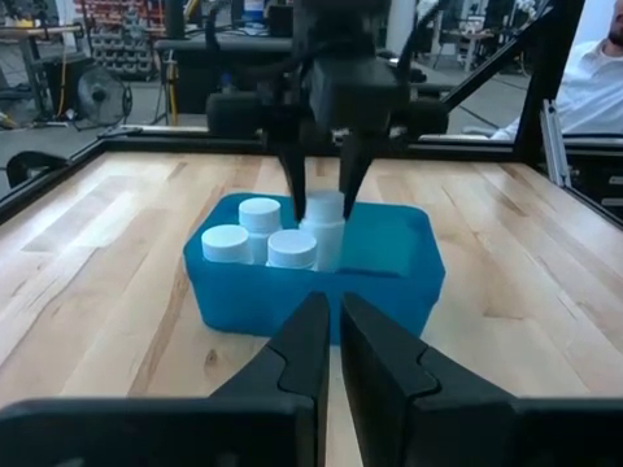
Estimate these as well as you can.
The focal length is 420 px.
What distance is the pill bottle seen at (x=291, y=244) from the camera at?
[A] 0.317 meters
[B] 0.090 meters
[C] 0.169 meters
A
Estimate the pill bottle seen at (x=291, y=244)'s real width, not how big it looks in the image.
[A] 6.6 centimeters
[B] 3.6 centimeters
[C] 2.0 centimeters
B
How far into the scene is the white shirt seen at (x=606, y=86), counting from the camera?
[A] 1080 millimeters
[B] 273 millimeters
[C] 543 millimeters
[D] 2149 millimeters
A
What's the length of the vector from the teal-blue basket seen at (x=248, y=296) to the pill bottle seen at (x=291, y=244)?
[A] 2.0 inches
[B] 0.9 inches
A
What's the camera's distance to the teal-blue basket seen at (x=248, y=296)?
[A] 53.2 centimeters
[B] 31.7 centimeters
B
